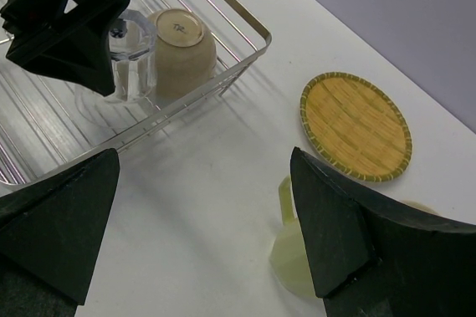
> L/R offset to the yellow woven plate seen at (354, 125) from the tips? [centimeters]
right 21.0 cm
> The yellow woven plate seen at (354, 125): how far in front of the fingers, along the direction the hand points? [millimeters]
221 mm
